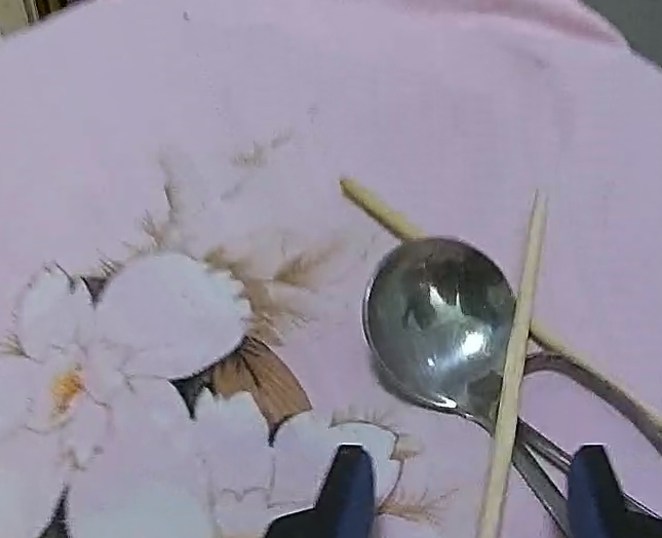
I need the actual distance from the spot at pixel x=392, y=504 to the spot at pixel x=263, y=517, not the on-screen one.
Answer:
approx 3.0 cm
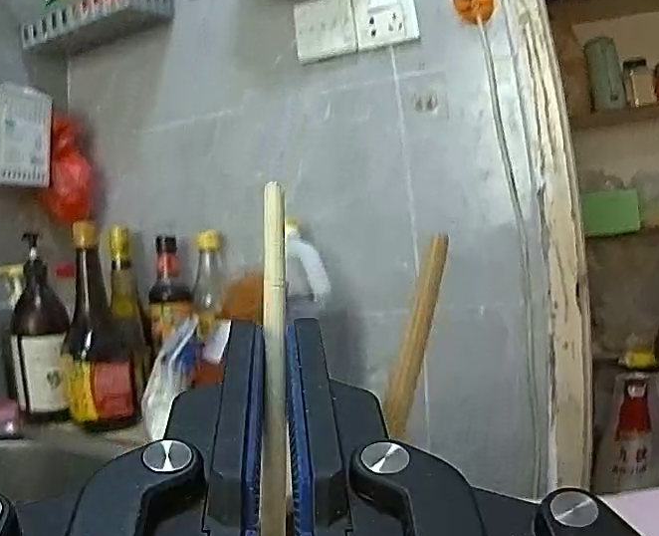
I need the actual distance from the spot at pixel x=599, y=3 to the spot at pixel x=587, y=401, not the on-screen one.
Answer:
approx 159.5 cm
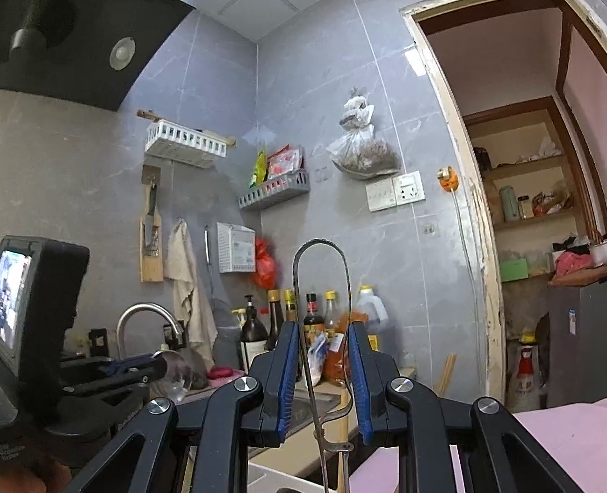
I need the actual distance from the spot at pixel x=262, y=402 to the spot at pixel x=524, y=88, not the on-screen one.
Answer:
approx 241.0 cm
